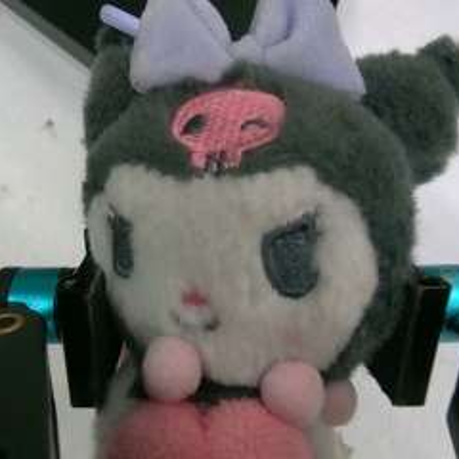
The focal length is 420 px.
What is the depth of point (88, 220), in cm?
6.2
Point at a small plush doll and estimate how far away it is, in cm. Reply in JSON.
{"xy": [266, 142], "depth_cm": 5.2}
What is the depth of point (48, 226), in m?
0.243
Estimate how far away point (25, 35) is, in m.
0.295
